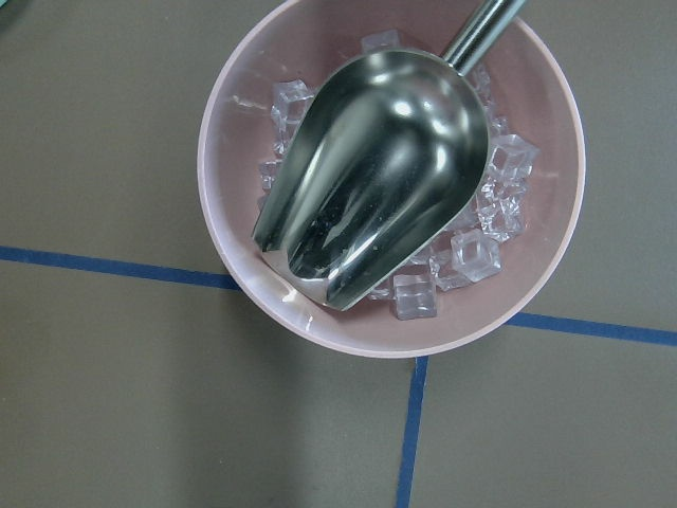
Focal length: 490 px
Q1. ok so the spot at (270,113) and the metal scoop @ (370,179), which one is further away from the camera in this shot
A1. spot at (270,113)

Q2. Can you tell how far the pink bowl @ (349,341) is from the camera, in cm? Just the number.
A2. 26.5

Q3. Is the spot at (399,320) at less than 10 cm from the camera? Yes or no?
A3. no

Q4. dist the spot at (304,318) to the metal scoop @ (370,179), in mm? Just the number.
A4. 85

